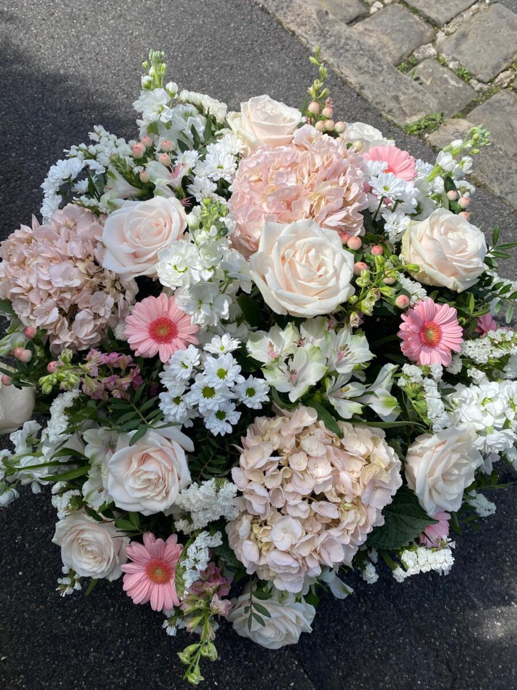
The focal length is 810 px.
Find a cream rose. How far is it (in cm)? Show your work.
Position in the image: (302, 269)
Opposite edges: (259, 244), (350, 295)
Size in the image = sqrt((350 - 259)**2 + (295 - 244)**2) = 104 px
Physical size ~ 9.4 cm
Distance from the camera = focal length * physical size / size in the image = 810 * 9.4 / 104 = 73.2 cm
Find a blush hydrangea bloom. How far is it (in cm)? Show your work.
Position in the image: (309, 495)
Opposite edges: (247, 571), (365, 426)
Size in the image = sqrt((365 - 247)**2 + (571 - 426)**2) = 187 px
Physical size ~ 17.4 cm
Distance from the camera = focal length * physical size / size in the image = 810 * 17.4 / 187 = 75.4 cm
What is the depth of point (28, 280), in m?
0.774
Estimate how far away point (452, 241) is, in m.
0.793
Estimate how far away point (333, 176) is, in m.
0.775
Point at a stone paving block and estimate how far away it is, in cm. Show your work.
Position in the image: (394, 32)
Opposite edges: (354, 28), (433, 37)
Size in the image = sqrt((433 - 354)**2 + (37 - 28)**2) = 80 px
Physical size ~ 15.0 cm
Distance from the camera = focal length * physical size / size in the image = 810 * 15.0 / 80 = 151.9 cm
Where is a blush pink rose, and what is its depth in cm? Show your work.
Position in the image: (141, 234)
Opposite edges: (104, 268), (178, 200)
Size in the image = sqrt((178 - 104)**2 + (268 - 200)**2) = 100 px
Physical size ~ 9.4 cm
Distance from the camera = focal length * physical size / size in the image = 810 * 9.4 / 100 = 76.1 cm
